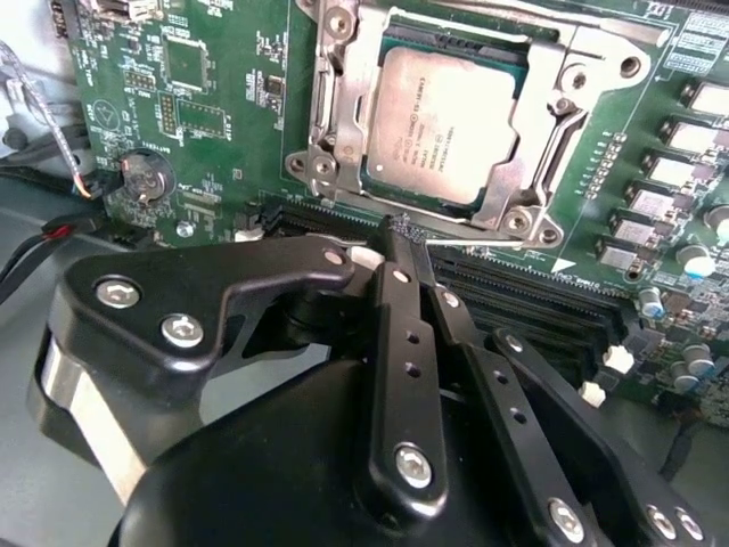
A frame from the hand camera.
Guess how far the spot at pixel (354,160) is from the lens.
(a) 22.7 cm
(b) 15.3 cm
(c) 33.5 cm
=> b
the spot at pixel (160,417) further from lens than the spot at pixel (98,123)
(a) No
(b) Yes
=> a
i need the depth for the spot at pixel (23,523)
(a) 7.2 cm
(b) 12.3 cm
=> b
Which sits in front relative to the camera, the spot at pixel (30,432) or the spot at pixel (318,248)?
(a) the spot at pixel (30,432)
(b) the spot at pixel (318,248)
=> b
